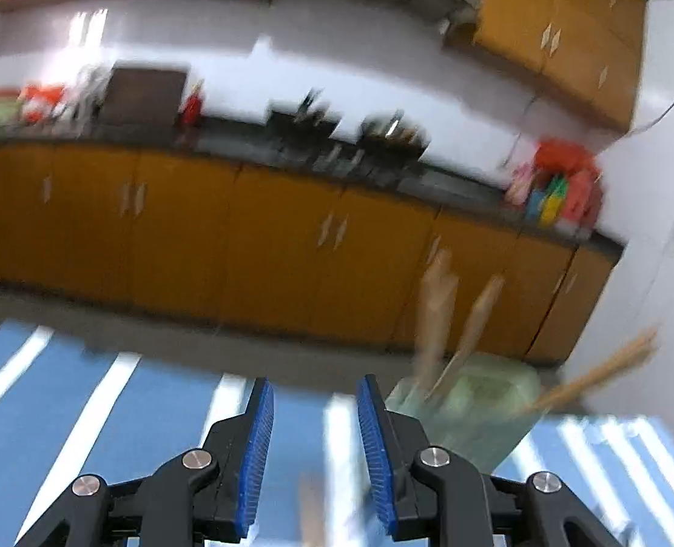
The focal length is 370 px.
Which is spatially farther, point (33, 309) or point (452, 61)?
point (452, 61)

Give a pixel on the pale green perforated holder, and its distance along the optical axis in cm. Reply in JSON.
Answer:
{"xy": [469, 415], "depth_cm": 27.3}

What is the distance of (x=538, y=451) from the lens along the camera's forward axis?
1.438ft

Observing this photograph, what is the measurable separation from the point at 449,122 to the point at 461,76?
0.933 ft

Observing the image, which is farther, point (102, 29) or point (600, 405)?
point (600, 405)

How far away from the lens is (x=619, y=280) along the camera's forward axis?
1638mm

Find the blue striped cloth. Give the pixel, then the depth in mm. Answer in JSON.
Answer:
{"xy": [14, 445], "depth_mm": 232}

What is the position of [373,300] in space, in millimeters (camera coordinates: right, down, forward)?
(153, 114, 1570)

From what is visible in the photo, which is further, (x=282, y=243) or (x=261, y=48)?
(x=261, y=48)

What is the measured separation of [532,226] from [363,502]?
1.542m

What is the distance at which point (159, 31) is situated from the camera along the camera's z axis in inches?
56.85

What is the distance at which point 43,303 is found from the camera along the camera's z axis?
1.320 m

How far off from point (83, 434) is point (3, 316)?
147.8 centimetres

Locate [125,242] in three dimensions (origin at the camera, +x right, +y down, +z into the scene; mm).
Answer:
(-826, -134, 1305)

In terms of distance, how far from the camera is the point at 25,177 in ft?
3.617

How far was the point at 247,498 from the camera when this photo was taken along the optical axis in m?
0.063

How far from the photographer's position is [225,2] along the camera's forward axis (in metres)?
1.442

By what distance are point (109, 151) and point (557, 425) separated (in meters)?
1.535

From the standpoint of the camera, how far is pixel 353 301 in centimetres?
156.0
